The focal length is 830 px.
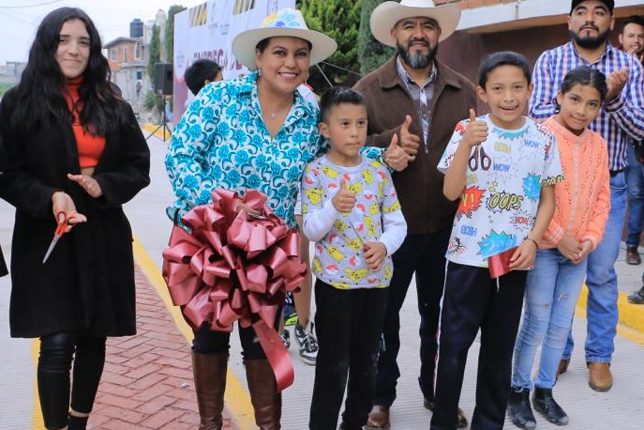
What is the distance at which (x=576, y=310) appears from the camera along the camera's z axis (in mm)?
6424

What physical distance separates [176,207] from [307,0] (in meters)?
10.7

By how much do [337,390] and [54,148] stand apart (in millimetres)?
1611

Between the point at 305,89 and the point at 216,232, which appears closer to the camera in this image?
the point at 216,232

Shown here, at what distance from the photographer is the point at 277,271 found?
3278 mm

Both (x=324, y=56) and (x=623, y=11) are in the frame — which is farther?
(x=623, y=11)

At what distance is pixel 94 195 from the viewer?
341 centimetres

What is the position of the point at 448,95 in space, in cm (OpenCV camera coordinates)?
(63, -60, 416)

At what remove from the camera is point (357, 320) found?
12.1 ft

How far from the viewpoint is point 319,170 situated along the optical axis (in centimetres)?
363

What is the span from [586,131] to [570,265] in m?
0.69

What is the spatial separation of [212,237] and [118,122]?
75 centimetres

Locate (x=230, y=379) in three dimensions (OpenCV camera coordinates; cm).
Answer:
(-56, 100, 498)

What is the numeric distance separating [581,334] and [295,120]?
3.22m

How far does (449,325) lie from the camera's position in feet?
12.7

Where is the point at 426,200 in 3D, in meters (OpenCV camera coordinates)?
(0.51, -0.07, 4.05)

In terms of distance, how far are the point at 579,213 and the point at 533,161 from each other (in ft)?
1.97

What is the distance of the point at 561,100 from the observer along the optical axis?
4270 millimetres

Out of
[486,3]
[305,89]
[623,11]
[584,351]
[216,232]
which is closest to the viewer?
[216,232]

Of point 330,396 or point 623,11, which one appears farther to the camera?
point 623,11

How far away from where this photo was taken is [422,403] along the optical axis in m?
4.59

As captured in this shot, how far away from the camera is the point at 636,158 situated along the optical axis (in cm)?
704

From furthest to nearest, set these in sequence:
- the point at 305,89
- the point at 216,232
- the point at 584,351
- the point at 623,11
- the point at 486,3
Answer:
the point at 486,3 → the point at 623,11 → the point at 584,351 → the point at 305,89 → the point at 216,232
